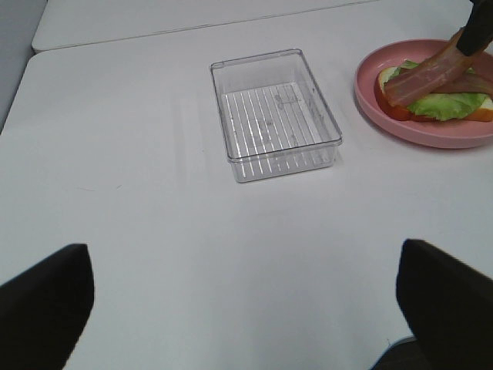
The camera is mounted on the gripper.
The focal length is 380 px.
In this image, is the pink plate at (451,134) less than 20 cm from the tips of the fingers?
no
